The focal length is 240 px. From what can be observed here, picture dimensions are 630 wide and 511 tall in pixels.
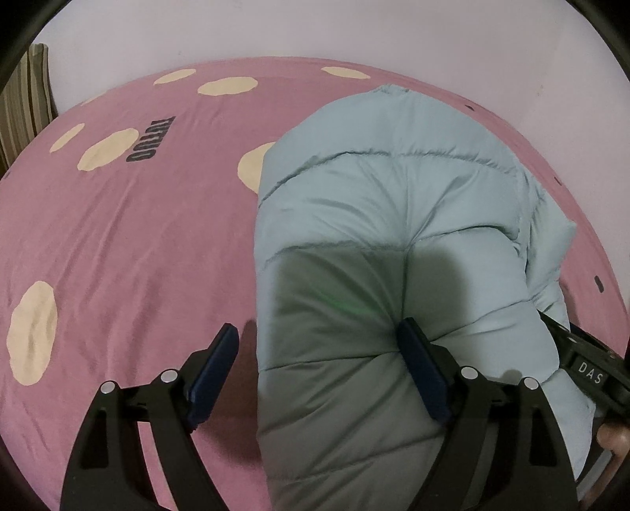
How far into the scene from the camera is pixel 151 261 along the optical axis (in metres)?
0.136

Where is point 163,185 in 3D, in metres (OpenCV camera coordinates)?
(-0.135, -0.068, 0.175)

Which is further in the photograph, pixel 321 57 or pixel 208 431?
pixel 321 57

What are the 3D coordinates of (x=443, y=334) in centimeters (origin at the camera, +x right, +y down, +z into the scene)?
(6.1, 3.5, 10.2)

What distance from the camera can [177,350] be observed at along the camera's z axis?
111 millimetres

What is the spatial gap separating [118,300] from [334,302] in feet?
0.451

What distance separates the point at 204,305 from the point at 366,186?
0.110 metres

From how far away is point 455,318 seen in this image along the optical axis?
10.1 cm

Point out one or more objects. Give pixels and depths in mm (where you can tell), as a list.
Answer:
- pale blue puffer jacket (393,235): 114 mm
- pale wall (315,28)
- pink bed sheet (138,244): 141 mm

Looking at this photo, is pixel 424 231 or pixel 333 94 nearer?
pixel 424 231

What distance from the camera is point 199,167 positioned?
0.190 meters

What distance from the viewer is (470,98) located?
53.4 cm

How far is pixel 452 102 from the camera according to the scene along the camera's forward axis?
0.438 m

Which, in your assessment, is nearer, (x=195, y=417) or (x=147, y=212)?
(x=195, y=417)

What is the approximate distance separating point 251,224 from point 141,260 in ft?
0.275

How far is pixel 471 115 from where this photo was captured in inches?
16.45

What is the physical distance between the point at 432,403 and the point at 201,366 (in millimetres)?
84

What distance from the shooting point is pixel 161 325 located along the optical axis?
0.117 metres
